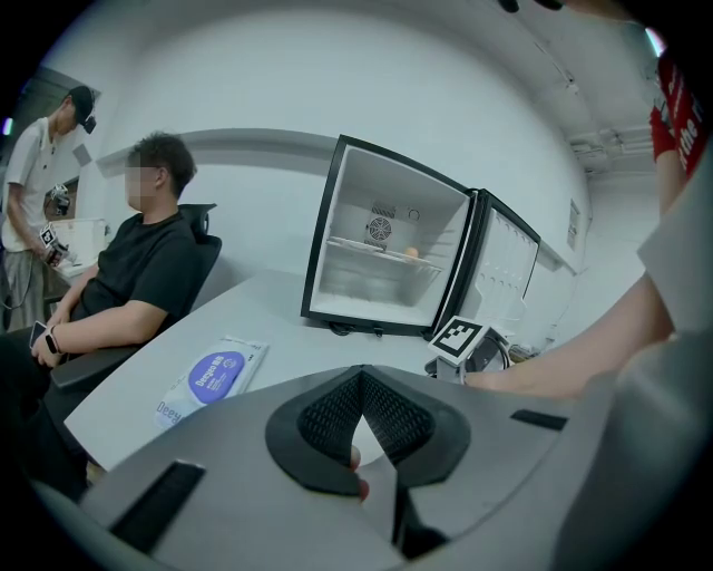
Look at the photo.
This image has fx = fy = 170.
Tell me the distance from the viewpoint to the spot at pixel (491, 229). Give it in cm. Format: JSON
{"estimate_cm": 41.4}
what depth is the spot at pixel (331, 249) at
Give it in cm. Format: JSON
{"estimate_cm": 59.2}
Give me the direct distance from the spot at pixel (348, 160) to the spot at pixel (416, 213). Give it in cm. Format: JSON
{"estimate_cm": 34.7}
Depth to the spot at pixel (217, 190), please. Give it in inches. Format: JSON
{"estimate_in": 29.6}
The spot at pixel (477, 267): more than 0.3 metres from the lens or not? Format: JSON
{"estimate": true}
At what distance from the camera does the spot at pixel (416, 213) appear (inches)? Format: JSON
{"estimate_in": 24.1}
